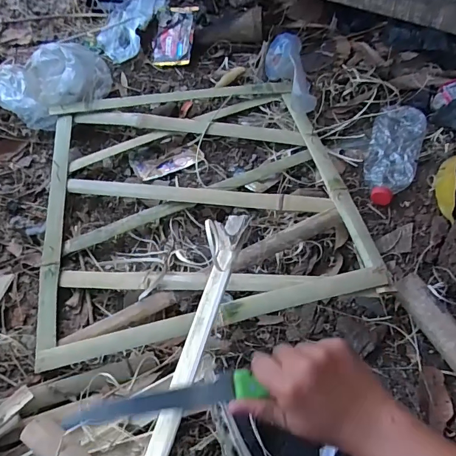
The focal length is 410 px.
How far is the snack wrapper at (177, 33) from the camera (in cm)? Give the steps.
Edge pixels: (177, 7), (169, 66)
True size ≈ 13.8 cm
Apparent size = √((177 - 169)² + (66 - 7)²) = 60 px
Depth = focal length × true size / apparent size = 410 × 13.8 / 60 = 94.3 cm
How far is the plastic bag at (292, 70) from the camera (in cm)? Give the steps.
Edge pixels: (283, 33), (305, 113)
True size ≈ 16.2 cm
Apparent size = √((305 - 283)² + (113 - 33)²) = 83 px
Depth = focal length × true size / apparent size = 410 × 16.2 / 83 = 80.0 cm
